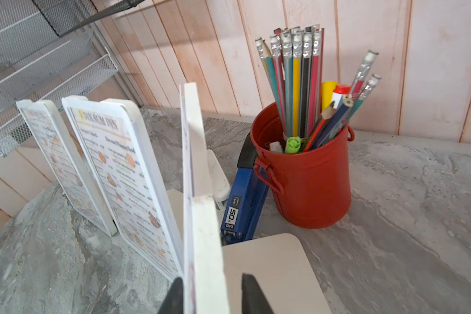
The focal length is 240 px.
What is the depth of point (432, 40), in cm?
26.8
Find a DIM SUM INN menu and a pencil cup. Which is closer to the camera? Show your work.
DIM SUM INN menu: pixel (40, 113), depth ≈ 35.6 cm
Pencil cup: pixel (308, 178), depth ≈ 23.8 cm
Comparison: 23.8 < 35.6
Answer: pencil cup
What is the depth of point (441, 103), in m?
0.297
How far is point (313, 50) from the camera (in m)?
0.220
